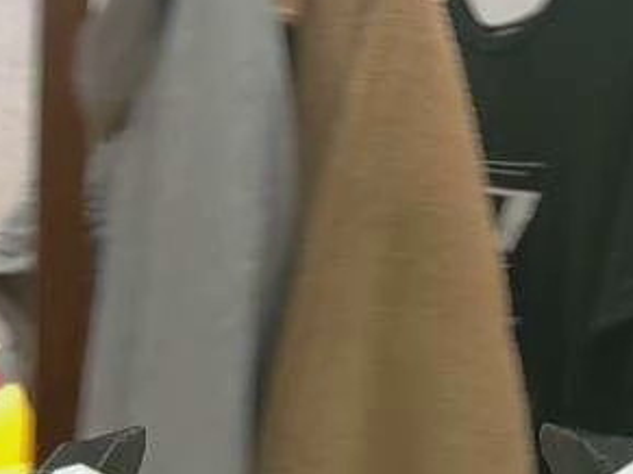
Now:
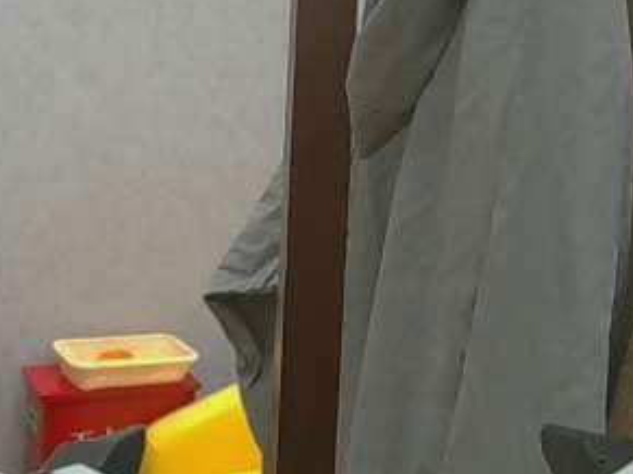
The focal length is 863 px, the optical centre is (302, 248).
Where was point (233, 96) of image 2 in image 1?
[27, 83]
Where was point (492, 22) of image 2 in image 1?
[187, 27]
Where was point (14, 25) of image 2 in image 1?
out of view
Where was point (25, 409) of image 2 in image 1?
out of view
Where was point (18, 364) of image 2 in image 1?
out of view
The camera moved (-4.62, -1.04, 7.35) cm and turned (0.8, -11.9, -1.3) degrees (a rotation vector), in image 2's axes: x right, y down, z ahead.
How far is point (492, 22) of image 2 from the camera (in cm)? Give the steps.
In image 1: (187, 27)
Lens distortion: small
With the camera's turn undone = (187, 27) rotated by (-0.8, 11.9, 1.3) degrees = (372, 40)
Shift in x = 372 − 492 = -120 px
Pixels from centre = 372 − 302 = 70 px
Depth = (focal length × move right − pixels from centre × move ahead) / shift = (863 × (-4.62) − 70 × 7.35) / (-120) = (-3987.06 − 514.5) / (-120) = -4501.56 / (-120) = 37.5 cm
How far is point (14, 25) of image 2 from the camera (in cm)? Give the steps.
In image 1: out of view, so can't triangulate
Depth by eye ≈ 182.3 cm
